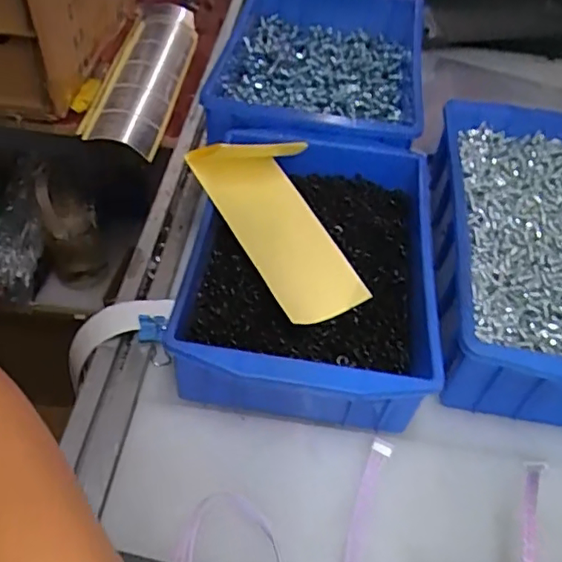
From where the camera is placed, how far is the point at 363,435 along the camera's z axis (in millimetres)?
406

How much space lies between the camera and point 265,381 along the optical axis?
0.358 m

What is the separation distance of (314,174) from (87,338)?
23.3 centimetres

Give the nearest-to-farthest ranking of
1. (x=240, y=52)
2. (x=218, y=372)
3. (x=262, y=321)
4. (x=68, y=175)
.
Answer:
(x=218, y=372) → (x=262, y=321) → (x=240, y=52) → (x=68, y=175)

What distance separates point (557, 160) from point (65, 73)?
575 mm

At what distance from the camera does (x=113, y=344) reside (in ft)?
1.460

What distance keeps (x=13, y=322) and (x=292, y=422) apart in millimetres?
568

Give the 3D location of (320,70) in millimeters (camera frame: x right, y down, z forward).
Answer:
(43, -231, 649)

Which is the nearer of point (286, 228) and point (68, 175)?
point (286, 228)

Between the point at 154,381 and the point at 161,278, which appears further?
the point at 161,278

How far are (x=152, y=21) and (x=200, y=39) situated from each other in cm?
6.7

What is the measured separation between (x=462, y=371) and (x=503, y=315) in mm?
56

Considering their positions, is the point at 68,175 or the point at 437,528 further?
the point at 68,175

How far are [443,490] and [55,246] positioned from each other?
2.709 feet

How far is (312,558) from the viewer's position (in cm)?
36.0

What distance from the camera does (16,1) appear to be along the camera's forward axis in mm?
515

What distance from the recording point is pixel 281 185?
47.4cm

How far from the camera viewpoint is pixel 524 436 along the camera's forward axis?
0.411 meters

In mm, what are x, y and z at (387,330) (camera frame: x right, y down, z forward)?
(78, 36, 429)

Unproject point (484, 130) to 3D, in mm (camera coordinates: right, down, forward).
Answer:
(181, -135, 530)

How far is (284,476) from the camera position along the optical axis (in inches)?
15.07

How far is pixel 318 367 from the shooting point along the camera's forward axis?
0.354 metres

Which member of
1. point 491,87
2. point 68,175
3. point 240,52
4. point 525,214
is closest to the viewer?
point 525,214
